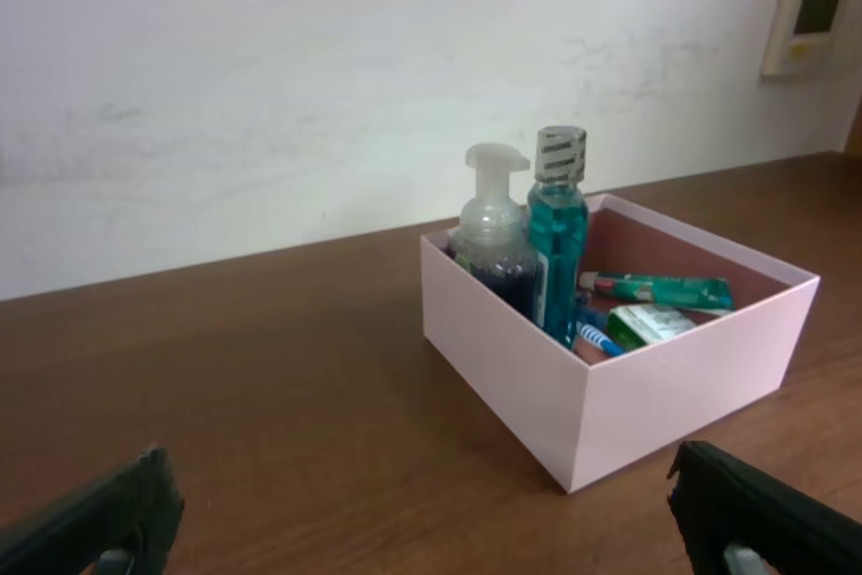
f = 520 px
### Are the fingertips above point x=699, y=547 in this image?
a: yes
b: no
a: yes

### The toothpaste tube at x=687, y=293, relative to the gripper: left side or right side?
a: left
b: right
b: right

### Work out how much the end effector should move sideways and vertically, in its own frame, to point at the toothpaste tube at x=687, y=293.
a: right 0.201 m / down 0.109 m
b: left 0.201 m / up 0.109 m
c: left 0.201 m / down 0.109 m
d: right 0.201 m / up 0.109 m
a: right 0.201 m / down 0.109 m

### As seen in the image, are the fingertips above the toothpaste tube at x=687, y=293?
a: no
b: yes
a: no

